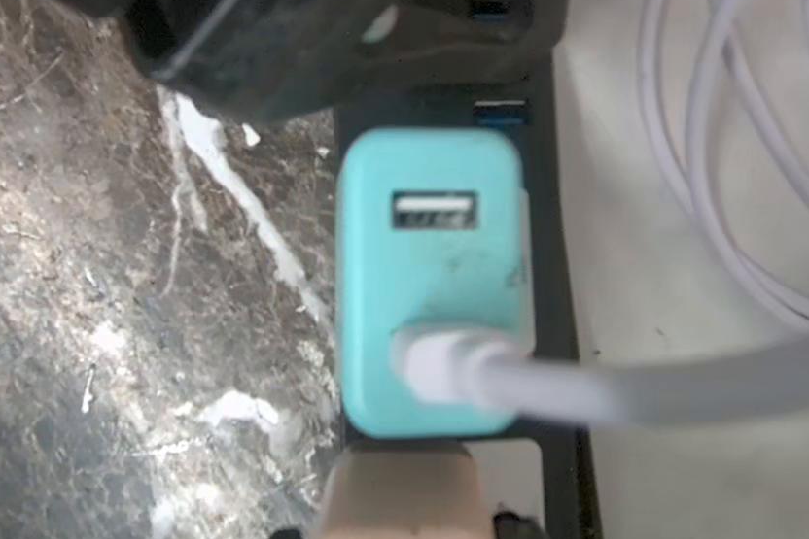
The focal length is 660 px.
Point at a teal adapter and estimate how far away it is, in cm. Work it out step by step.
Location: (433, 192)
Opposite edges: (336, 283), (528, 283)
Apparent size = 528 - 336 = 192 px
Physical size ~ 2.8 cm
Depth = focal length * physical size / apparent size = 660 * 2.8 / 192 = 9.6 cm
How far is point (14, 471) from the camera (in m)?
0.162
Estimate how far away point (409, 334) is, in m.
0.093
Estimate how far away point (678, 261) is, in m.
0.157
